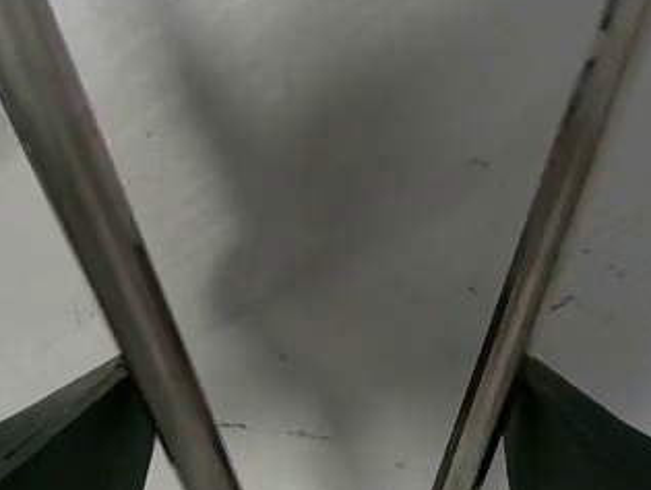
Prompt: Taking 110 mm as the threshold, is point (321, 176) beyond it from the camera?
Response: Yes

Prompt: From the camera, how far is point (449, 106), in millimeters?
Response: 143 mm, roughly.

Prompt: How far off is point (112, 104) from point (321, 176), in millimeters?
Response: That's roughly 39 mm.

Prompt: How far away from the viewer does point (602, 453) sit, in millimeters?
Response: Maybe 95 mm.

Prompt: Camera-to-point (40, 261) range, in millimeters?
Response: Roughly 167 mm from the viewpoint.

